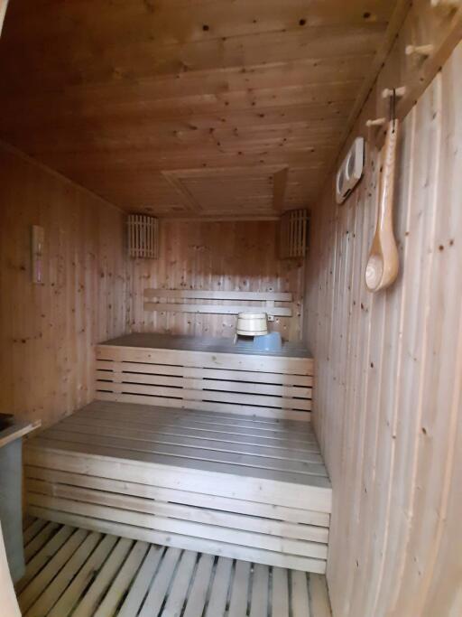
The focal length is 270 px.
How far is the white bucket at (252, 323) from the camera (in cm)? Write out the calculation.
Endpoints: (236, 325), (267, 325)
Physical size: about 29.4 cm
Apparent size = 267 - 236 = 31 px
Depth = focal length * physical size / apparent size = 270 * 29.4 / 31 = 256.1 cm
